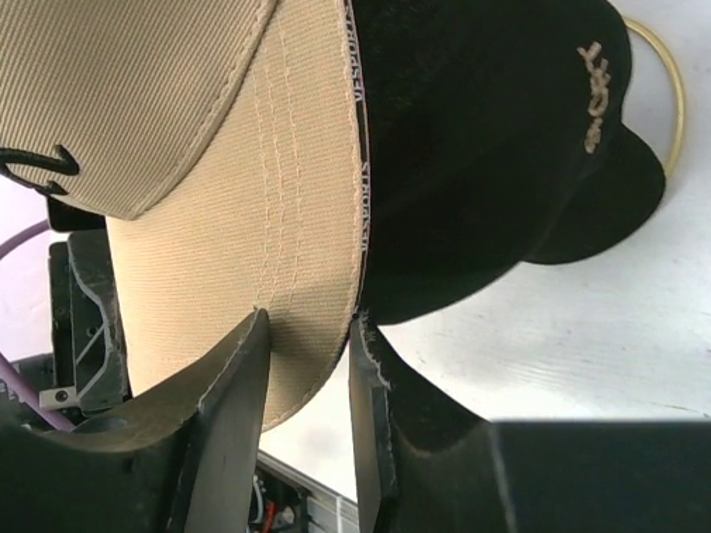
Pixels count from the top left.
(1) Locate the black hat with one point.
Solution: (472, 101)
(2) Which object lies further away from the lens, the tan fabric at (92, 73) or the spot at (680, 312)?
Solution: the spot at (680, 312)
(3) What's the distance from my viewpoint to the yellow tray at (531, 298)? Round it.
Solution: not in this picture
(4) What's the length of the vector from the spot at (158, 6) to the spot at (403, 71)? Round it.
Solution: 3 inches
